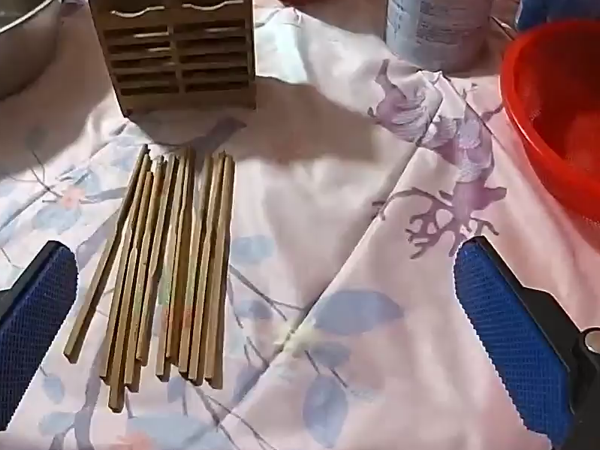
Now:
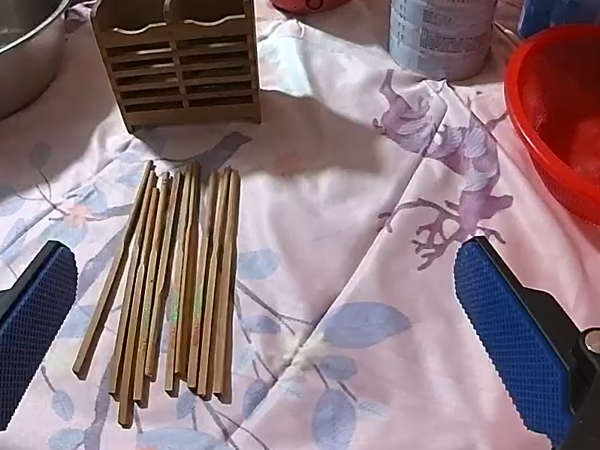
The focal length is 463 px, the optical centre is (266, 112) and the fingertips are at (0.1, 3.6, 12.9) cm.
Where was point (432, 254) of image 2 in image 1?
[426, 243]
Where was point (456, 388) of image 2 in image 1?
[448, 376]
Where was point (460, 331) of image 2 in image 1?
[453, 320]
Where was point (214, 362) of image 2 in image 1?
[205, 346]
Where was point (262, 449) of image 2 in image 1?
[252, 435]
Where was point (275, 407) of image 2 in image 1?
[267, 393]
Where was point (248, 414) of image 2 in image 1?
[239, 399]
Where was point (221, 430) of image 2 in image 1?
[211, 415]
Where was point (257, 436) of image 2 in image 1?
[248, 421]
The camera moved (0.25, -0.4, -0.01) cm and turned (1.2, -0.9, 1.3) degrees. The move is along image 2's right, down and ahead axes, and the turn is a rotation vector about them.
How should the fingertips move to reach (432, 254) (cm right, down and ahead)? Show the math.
In image 1: (426, 243)
Lens distortion: too large to triangulate
Depth ≈ 33.5 cm
Right of the camera ≈ 13.1 cm
Down from the camera ≈ 11.1 cm
From the fingertips = (right, down, depth) - fingertips = (13.1, 11.1, 33.5) - (0.1, 3.6, 12.9) = (13.0, 7.5, 20.6) cm
Between the fingers? no
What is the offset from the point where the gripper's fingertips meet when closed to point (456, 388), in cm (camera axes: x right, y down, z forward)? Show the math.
In image 1: (448, 376)
Lens distortion: too large to triangulate
Depth ≈ 24.8 cm
Right of the camera ≈ 12.6 cm
Down from the camera ≈ 18.2 cm
From the fingertips = (right, down, depth) - fingertips = (12.6, 18.2, 24.8) - (0.1, 3.6, 12.9) = (12.5, 14.6, 11.9) cm
Between the fingers? no
